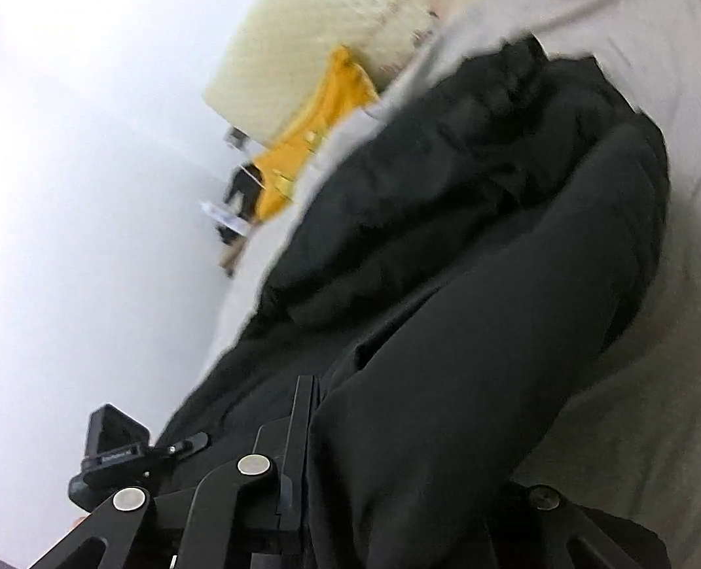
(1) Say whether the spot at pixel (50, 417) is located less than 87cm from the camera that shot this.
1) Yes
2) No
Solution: 2) No
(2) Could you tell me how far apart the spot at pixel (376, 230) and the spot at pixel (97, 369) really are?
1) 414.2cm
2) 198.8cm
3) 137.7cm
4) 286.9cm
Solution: 3) 137.7cm
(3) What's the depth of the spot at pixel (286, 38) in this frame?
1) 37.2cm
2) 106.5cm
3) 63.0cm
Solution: 2) 106.5cm
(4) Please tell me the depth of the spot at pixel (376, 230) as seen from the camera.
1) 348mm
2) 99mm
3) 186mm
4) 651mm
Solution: 1) 348mm
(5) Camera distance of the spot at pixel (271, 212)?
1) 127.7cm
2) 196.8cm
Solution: 1) 127.7cm
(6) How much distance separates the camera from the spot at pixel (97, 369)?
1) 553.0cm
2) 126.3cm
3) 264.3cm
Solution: 2) 126.3cm
